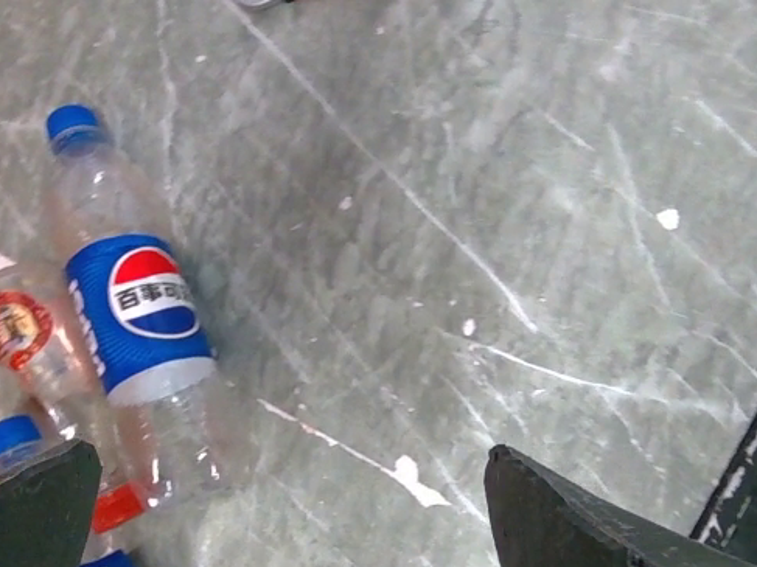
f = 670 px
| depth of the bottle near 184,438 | 32.7 cm |
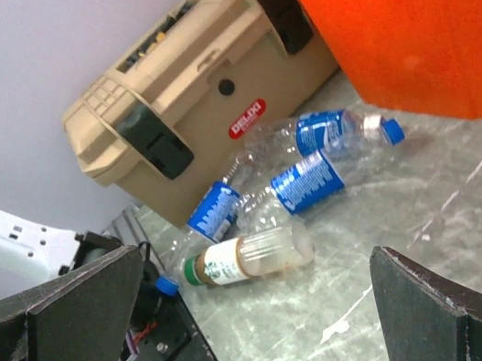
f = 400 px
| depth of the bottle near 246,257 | 46.8 cm |
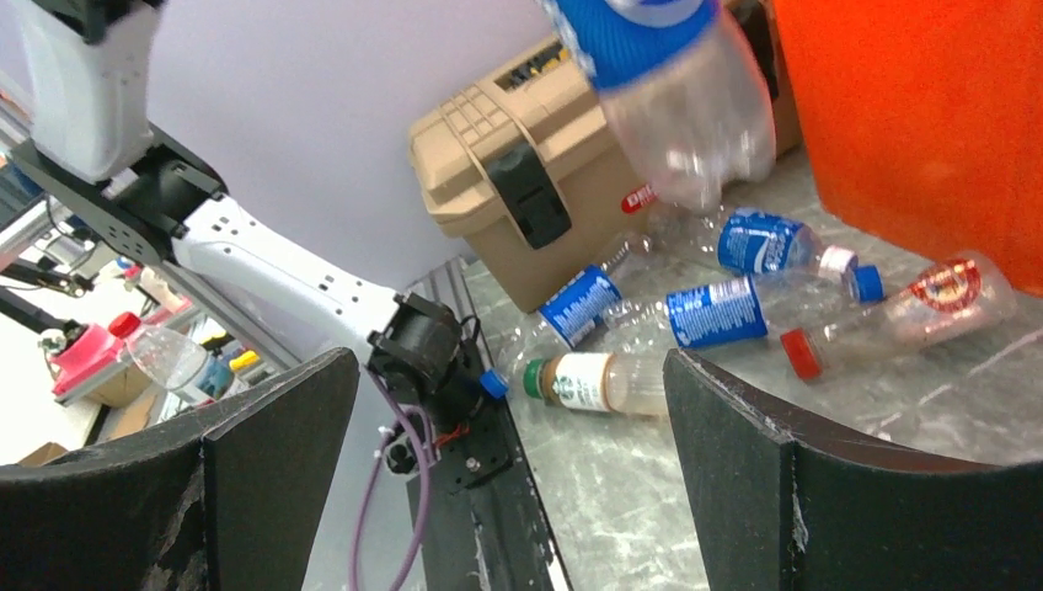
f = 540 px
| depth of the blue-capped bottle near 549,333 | 55.1 cm |
